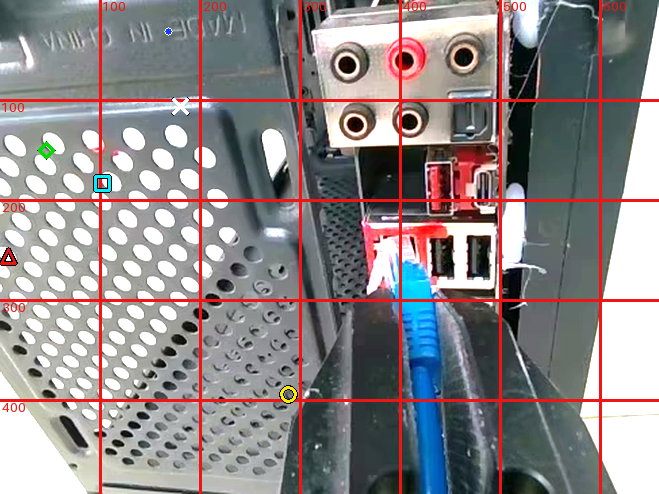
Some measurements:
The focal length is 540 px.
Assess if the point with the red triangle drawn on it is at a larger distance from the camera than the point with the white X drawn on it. yes
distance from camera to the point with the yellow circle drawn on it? The range from the camera to the point with the yellow circle drawn on it is 16.5cm.
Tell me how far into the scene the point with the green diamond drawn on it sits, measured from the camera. The z-distance from the camera to the point with the green diamond drawn on it is 12.9cm.
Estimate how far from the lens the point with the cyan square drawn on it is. From the lens, the point with the cyan square drawn on it is about 13.2cm away.
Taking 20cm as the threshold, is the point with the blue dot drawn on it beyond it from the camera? no
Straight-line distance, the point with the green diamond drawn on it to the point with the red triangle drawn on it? The real-world distance between the point with the green diamond drawn on it and the point with the red triangle drawn on it is approximately 4.1cm.
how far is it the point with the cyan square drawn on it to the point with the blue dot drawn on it The point with the blue dot drawn on it lies at a distance from the point with the cyan square drawn on it of about 4.2cm.
